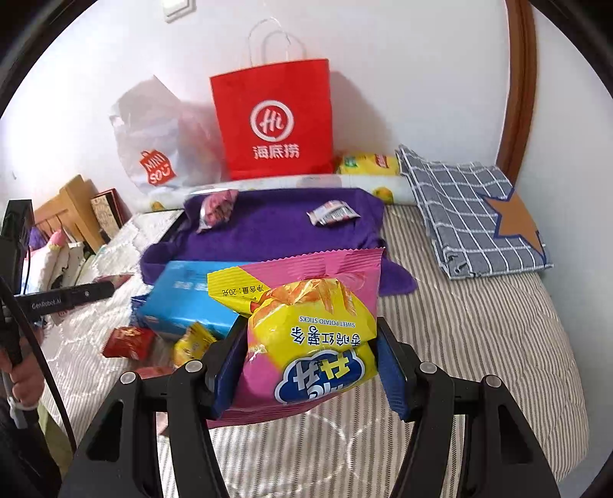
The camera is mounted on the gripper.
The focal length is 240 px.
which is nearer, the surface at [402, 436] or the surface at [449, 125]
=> surface at [402, 436]
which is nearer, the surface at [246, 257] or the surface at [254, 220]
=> surface at [246, 257]
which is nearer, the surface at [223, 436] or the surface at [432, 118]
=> surface at [223, 436]
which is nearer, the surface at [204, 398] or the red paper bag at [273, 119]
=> surface at [204, 398]
